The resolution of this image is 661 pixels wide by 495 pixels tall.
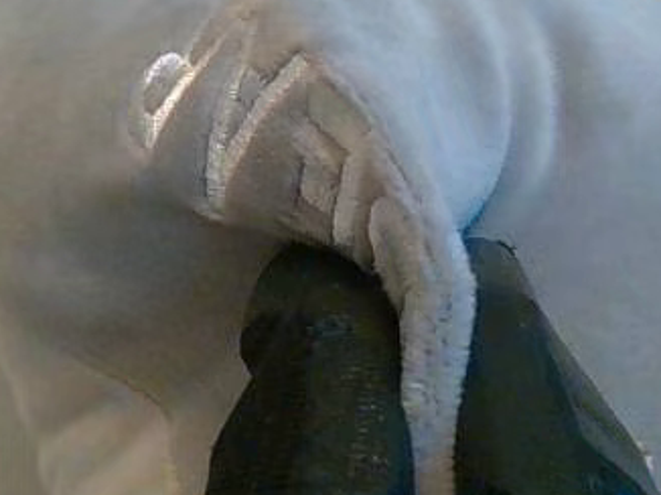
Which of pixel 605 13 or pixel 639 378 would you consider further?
pixel 605 13

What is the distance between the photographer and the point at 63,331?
4.89 inches

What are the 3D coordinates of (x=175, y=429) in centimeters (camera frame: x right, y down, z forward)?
(-2.1, 2.4, 11.3)

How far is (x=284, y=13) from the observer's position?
0.297 ft

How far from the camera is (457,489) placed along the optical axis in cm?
6.2

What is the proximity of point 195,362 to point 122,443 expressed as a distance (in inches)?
0.81

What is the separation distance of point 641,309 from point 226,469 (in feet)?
0.22

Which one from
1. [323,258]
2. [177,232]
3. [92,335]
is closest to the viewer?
[323,258]

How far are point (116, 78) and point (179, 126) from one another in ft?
0.07

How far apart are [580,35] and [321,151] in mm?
68

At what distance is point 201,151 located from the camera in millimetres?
90

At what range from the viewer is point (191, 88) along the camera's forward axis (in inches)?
3.72

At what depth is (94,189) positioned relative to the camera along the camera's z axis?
0.11 meters

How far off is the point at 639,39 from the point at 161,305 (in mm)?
85

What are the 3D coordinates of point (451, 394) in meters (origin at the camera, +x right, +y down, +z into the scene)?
(0.009, 0.011, 0.064)

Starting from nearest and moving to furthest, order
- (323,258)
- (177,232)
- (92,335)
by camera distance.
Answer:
(323,258), (177,232), (92,335)

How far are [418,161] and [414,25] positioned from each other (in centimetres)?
3.9

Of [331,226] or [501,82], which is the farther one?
[501,82]

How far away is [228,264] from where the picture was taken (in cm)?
9.7

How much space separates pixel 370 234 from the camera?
7.2 cm

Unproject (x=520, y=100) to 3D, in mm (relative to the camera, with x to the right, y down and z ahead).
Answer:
(26, -20, 114)

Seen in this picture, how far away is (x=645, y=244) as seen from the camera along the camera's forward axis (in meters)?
0.11

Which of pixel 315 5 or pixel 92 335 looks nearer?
pixel 315 5
